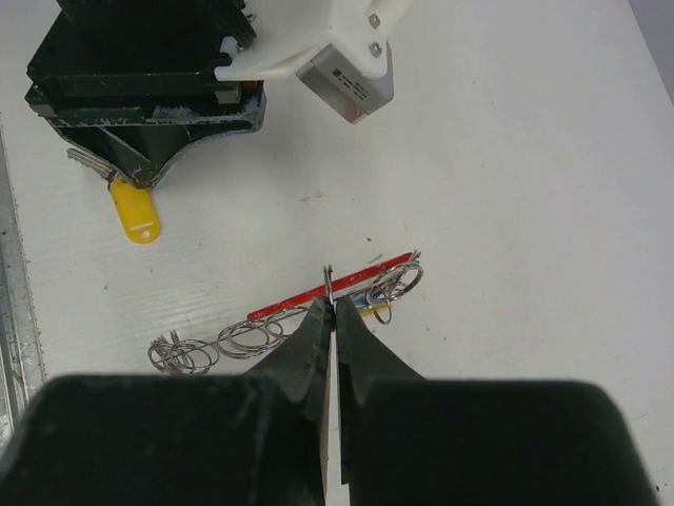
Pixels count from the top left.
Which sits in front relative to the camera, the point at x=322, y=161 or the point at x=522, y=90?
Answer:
the point at x=322, y=161
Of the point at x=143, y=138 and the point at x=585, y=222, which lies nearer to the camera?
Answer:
the point at x=143, y=138
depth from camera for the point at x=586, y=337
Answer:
38.0 cm
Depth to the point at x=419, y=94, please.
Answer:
38.3 cm
